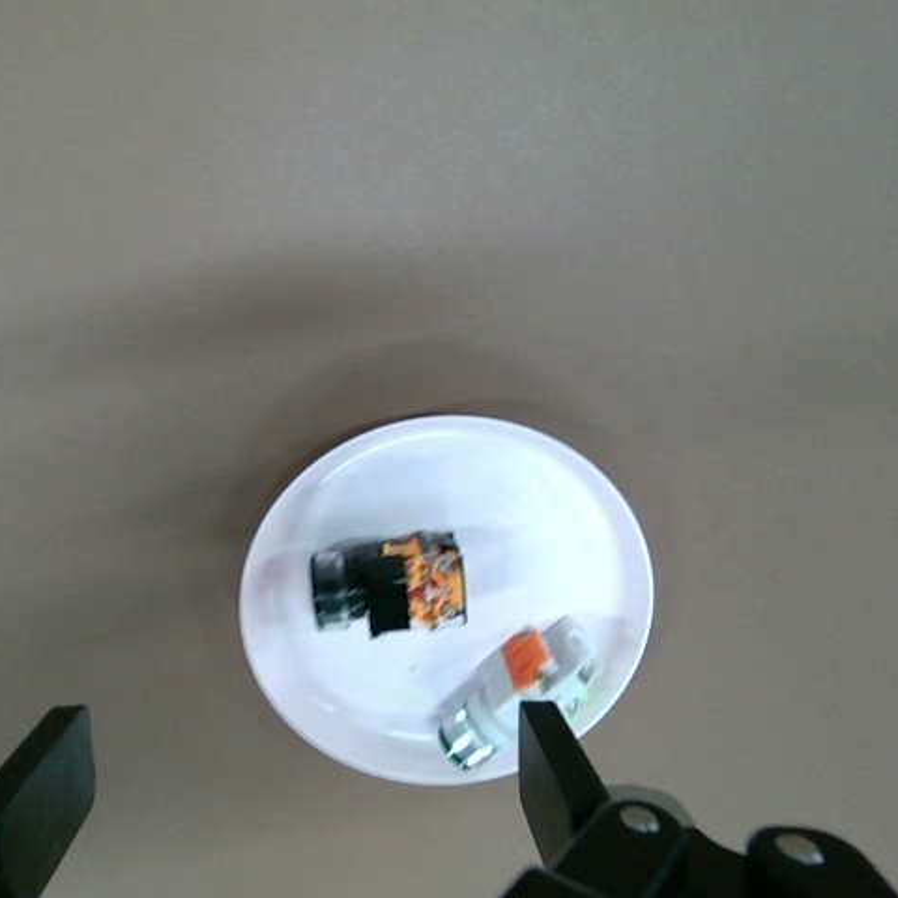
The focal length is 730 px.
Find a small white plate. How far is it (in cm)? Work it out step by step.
Pixel: (549, 537)
Endpoints: (268, 696), (623, 500)
Size in pixels = √((623 − 268)² + (696 − 500)²) = 406 px
True size ≈ 18.6 cm
Depth = focal length × true size / size in pixels = 730 × 18.6 / 406 = 33.4 cm
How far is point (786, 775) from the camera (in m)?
0.374
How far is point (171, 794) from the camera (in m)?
0.380
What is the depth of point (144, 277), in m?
0.304
